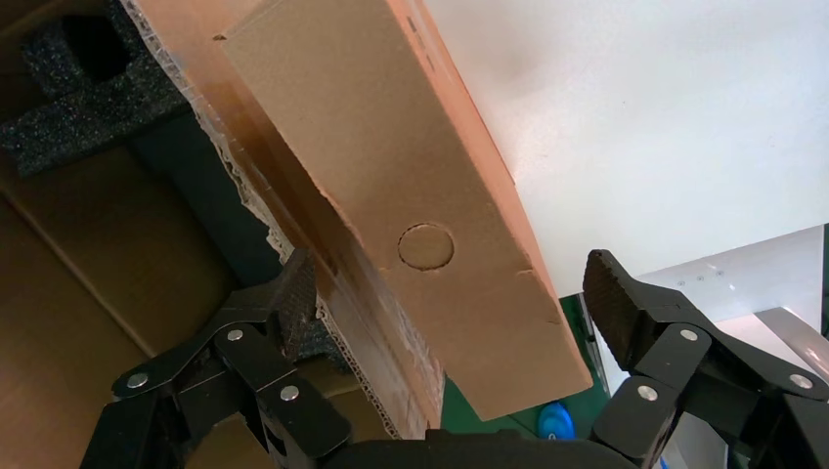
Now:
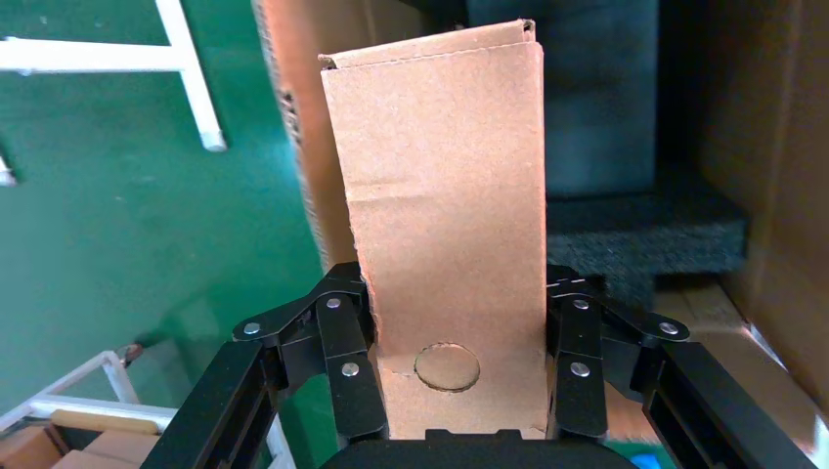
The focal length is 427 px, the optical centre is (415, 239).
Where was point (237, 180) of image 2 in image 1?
hidden
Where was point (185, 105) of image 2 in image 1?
out of view
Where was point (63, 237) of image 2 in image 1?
out of view
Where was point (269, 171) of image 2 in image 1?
hidden
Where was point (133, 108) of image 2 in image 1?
out of view
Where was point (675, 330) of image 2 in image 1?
on the gripper
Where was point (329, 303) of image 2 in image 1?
on the gripper
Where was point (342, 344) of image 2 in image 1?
on the gripper
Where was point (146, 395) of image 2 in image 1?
out of view
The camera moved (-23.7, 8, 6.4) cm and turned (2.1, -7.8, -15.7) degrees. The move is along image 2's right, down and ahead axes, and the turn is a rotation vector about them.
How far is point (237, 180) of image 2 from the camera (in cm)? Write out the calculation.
Match in image 1: hidden, so can't triangulate
Estimated depth ≈ 109.7 cm
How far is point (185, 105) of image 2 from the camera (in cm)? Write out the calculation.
Match in image 1: out of view, so can't triangulate
Estimated depth ≈ 104.0 cm
